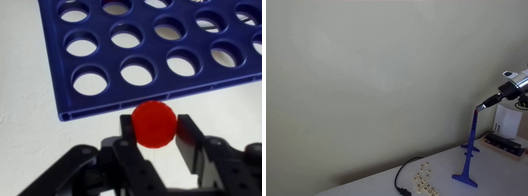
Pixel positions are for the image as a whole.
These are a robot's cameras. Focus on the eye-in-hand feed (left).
### Let me know whether pixel (x=181, y=132) is farther from the camera than 0.1 m. Answer yes or no.
Yes

### Pixel (x=18, y=90) closer than 0.43 m to the lens? Answer yes or no.
Yes

### Let me check the distance from pixel (x=18, y=90) to the red token at (x=153, y=122). (Unit: meters) Leave out the unit.
0.185

### Let me know the depth of pixel (x=240, y=105). (Unit: meters) Leave out the unit.
0.761

### Taking depth into account, what's the distance between pixel (x=250, y=23) and pixel (x=240, y=105) (meters)? Leave out the unit.
0.580

### What's the z-distance of the red token at (x=153, y=122) from the camera (meters)? Leave out the unit.
0.161

